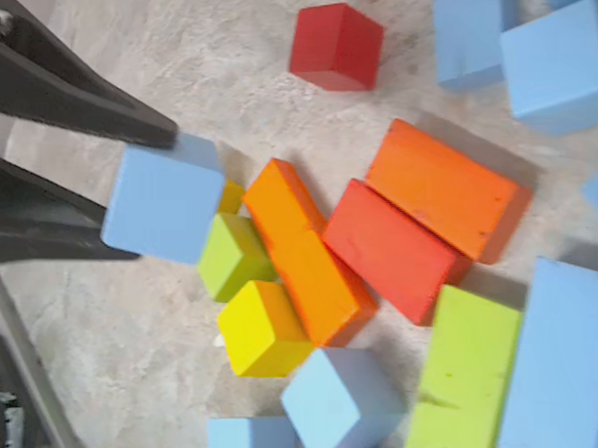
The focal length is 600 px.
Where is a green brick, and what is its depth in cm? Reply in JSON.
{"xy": [232, 261], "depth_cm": 29.3}
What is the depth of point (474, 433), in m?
0.202
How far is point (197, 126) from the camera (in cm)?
39.7
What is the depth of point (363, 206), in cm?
25.9
